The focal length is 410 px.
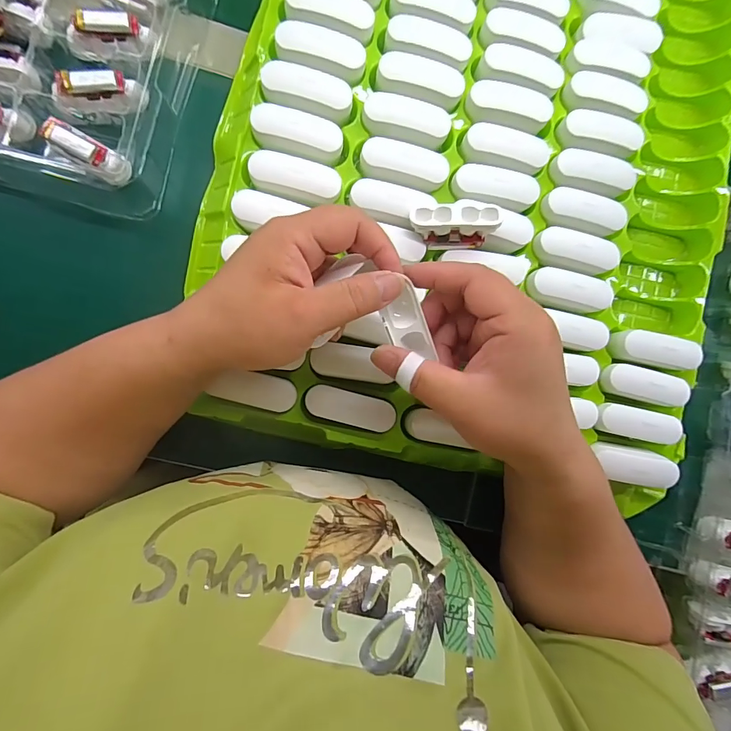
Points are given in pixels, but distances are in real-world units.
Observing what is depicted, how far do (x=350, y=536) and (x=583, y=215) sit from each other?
0.948ft

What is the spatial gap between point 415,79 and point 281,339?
0.772ft

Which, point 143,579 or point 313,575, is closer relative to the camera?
point 143,579

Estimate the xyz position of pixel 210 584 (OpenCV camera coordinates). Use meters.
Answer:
(-0.074, 0.104, 0.196)

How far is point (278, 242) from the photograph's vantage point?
20.7 cm

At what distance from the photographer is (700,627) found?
13.46 inches

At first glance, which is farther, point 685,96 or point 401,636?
point 685,96

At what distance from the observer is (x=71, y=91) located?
0.928 feet

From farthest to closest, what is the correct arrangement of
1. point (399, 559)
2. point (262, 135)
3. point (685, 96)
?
point (685, 96) > point (262, 135) > point (399, 559)

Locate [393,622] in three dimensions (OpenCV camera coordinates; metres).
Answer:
(0.015, 0.135, 0.217)

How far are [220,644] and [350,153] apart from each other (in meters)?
0.314

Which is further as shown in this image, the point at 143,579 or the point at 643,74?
the point at 643,74

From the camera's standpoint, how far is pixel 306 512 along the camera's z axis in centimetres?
25.1

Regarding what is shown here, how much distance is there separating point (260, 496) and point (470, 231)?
228 millimetres

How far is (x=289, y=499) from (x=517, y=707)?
5.99 inches

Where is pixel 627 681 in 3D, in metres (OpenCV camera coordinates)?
(0.149, 0.180, 0.234)

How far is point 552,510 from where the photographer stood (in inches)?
9.74

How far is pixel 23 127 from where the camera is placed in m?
0.292

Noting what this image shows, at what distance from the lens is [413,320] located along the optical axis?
24.0 cm

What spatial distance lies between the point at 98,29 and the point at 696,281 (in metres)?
0.493

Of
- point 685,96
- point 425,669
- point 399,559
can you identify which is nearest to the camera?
point 425,669

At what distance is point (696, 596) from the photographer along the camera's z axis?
0.341 m

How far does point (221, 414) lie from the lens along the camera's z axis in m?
0.293
